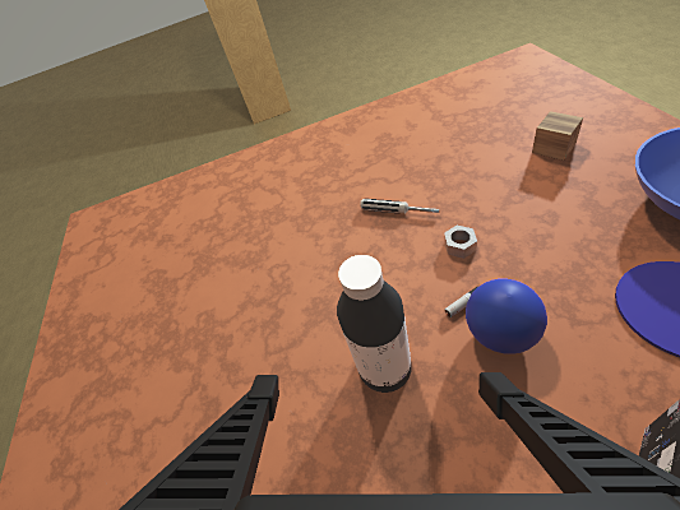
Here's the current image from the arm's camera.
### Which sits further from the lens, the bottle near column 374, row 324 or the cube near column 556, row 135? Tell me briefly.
My answer is the cube.

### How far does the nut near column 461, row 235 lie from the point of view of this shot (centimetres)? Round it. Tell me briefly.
47 centimetres, roughly.

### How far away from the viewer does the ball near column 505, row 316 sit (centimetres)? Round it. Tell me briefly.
Depth: 34 centimetres.

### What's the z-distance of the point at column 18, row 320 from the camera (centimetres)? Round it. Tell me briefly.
It's about 162 centimetres away.

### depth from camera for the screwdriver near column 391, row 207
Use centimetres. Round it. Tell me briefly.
Its depth is about 52 centimetres.

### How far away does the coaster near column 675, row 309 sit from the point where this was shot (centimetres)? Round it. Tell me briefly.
Depth: 38 centimetres.

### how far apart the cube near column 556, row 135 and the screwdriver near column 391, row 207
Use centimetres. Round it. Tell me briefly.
Just about 22 centimetres.

